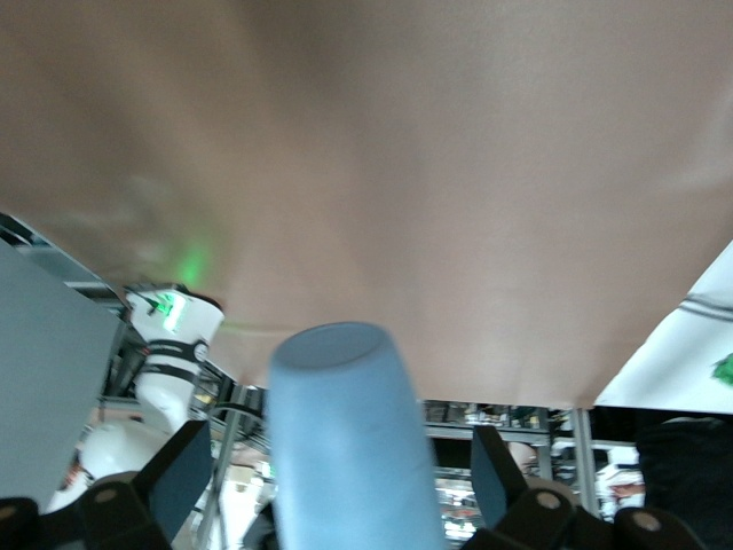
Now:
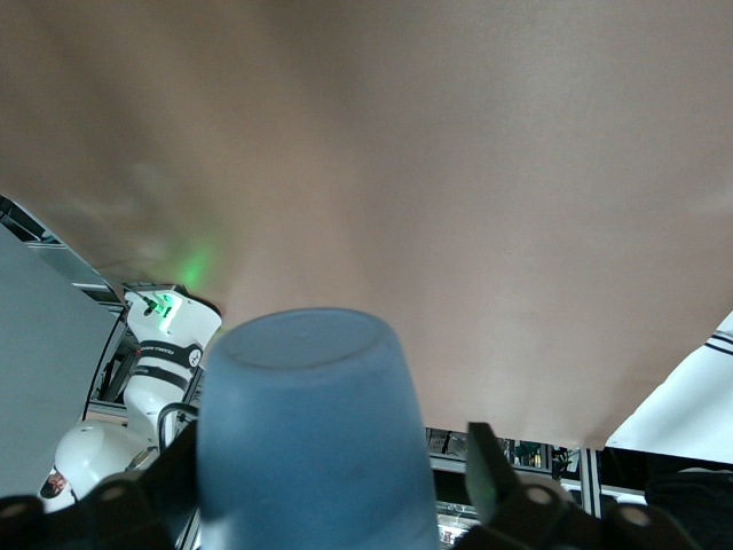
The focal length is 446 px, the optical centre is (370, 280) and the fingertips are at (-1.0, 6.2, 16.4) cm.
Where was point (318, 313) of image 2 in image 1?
[339, 326]
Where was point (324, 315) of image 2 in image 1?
[343, 328]
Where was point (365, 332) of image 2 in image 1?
[372, 337]
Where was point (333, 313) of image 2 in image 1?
[349, 326]
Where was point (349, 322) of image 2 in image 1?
[360, 331]
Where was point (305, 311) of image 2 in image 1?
[329, 325]
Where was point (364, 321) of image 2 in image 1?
[371, 330]
